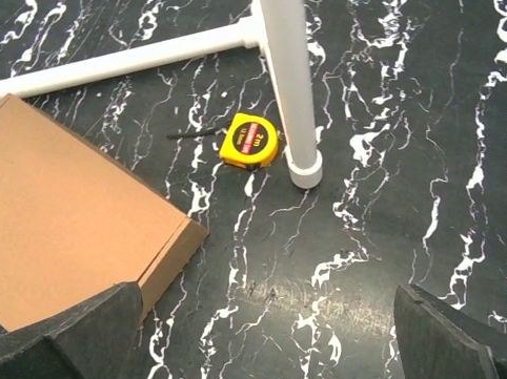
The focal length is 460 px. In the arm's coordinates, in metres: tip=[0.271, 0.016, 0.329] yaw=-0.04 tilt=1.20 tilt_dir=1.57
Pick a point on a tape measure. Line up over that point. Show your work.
Tape measure: pixel (248, 150)
Spot straight below the gripper: (309, 360)
Gap right in the picture ~ -0.058 m
Gap up in the picture ~ 0.218 m
Picture right, in the arm's axes = (cos(yaw), sin(yaw)) = (cos(-0.04), sin(-0.04)) = (0.999, -0.040)
Picture up, in the arm's axes = (-sin(yaw), cos(yaw)) = (0.040, 0.999)
Move = gap right * picture right + gap up * picture up = -0.058 * (0.999, -0.040) + 0.218 * (0.040, 0.999) = (-0.049, 0.220) m
Target = tip + move = (0.271, 0.016) + (-0.049, 0.220) = (0.222, 0.236) m
Length of the move = sqrt((-0.049)**2 + 0.220**2) = 0.225 m
Already lined up (within 0.02 m)? 0.225 >= 0.02, so no
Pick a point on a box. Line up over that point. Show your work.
Box: pixel (35, 220)
Spot straight below the gripper: (309, 360)
Gap right in the picture ~ -0.262 m
Gap up in the picture ~ 0.133 m
Picture right, in the arm's axes = (cos(yaw), sin(yaw)) = (cos(-0.04), sin(-0.04)) = (0.999, -0.040)
Picture up, in the arm's axes = (-sin(yaw), cos(yaw)) = (0.040, 0.999)
Move = gap right * picture right + gap up * picture up = -0.262 * (0.999, -0.040) + 0.133 * (0.040, 0.999) = (-0.256, 0.143) m
Target = tip + move = (0.271, 0.016) + (-0.256, 0.143) = (0.015, 0.159) m
Length of the move = sqrt((-0.256)**2 + 0.143**2) = 0.293 m
Already lined up (within 0.02 m)? 0.293 >= 0.02, so no
